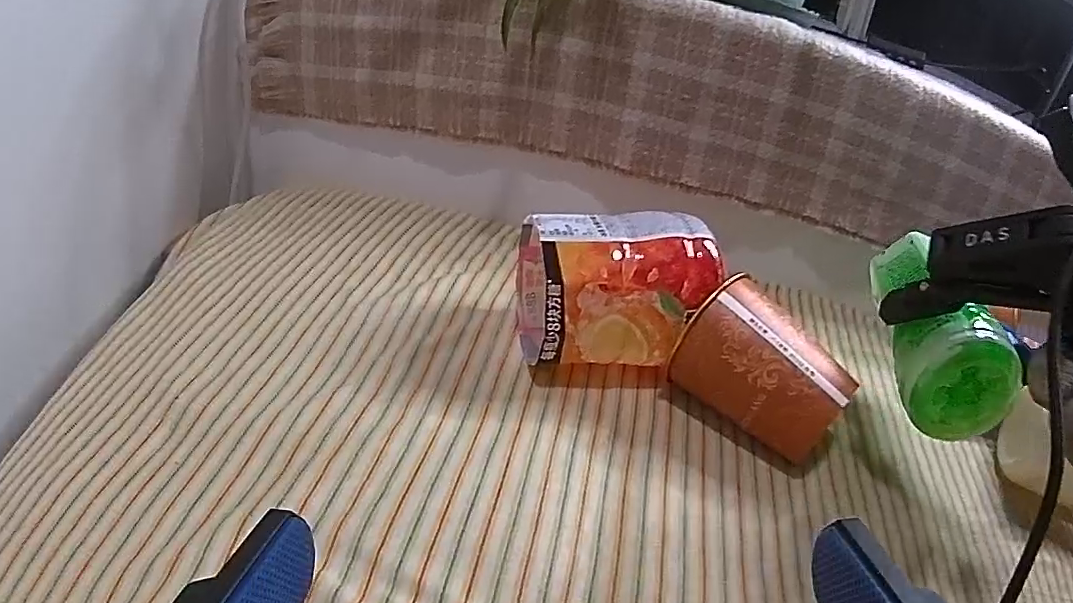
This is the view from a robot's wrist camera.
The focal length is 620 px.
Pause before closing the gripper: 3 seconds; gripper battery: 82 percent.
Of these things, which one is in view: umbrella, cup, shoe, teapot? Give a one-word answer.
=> Cup
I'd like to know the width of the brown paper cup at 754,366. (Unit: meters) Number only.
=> 0.059
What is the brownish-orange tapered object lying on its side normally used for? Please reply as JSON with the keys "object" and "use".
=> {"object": "paper cup", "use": "holding drinks"}
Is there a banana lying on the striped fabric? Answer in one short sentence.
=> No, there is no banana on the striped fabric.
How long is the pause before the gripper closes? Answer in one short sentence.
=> The pause before the gripper closes is 3 seconds.
